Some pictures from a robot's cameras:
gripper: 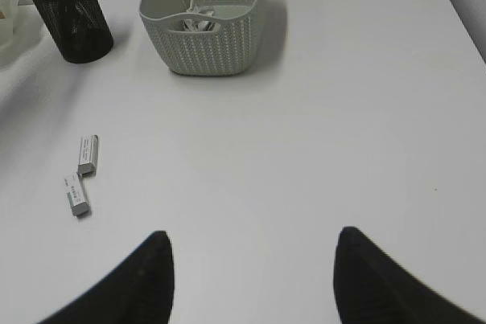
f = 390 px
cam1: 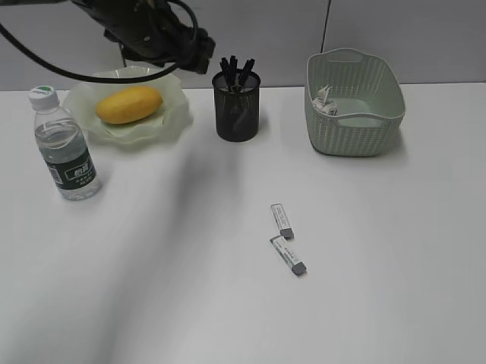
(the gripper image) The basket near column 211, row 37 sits 18.5 inches from the camera.
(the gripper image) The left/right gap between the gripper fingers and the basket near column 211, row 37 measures 1.8 inches left.
